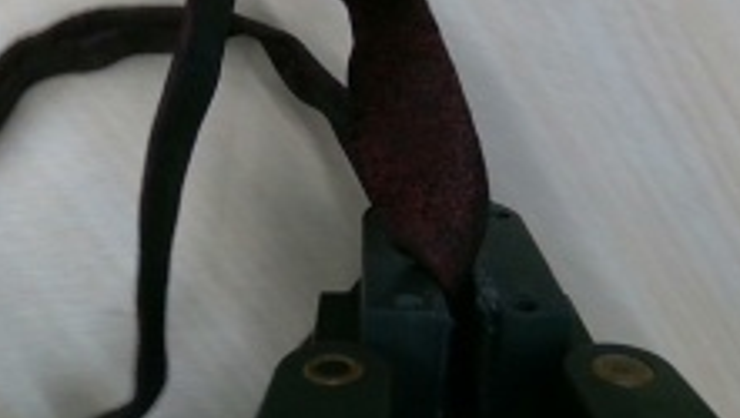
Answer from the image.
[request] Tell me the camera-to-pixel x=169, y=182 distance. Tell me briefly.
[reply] Pixel x=169, y=182 has a depth from the camera of 11.9 cm.
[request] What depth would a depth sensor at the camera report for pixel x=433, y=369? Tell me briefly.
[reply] Pixel x=433, y=369 sits 7.6 cm from the camera.
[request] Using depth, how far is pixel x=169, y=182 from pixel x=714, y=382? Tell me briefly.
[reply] Pixel x=169, y=182 and pixel x=714, y=382 sit about 10.7 cm from each other.
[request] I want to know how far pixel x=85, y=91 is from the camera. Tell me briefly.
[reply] In this image, the depth of pixel x=85, y=91 is roughly 11.6 cm.
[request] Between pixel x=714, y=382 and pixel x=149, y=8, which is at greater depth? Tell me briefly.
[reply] Comparing pixel x=714, y=382 with pixel x=149, y=8, the object at greater depth is pixel x=714, y=382.
